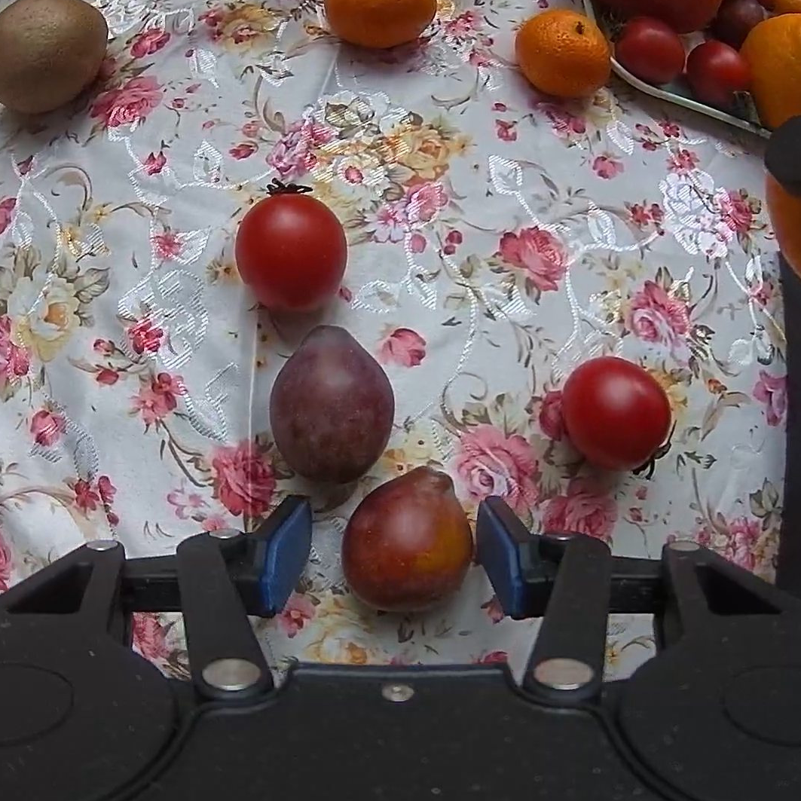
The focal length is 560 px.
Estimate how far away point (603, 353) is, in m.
0.188
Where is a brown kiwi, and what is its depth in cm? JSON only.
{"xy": [45, 47], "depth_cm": 14.4}
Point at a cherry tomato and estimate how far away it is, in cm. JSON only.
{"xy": [291, 252], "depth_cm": 15.1}
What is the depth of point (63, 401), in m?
0.157
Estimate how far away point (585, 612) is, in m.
0.072
